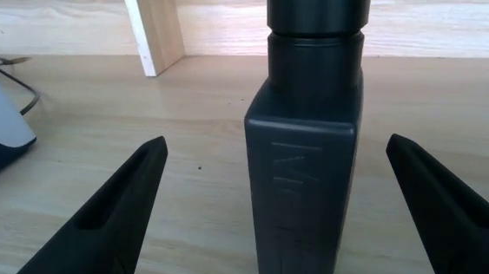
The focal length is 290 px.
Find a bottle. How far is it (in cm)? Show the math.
Location: (302, 173)
Edge pixels: (245, 142), (356, 151)
Apparent span = sqrt((356 - 245)^2 + (151 - 142)^2) = 111 px
True span: about 3.1 cm
Depth = focal length * true span / apparent span = 290 * 3.1 / 111 = 8.1 cm
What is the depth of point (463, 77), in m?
0.335
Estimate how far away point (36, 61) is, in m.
0.527
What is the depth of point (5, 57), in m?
0.570
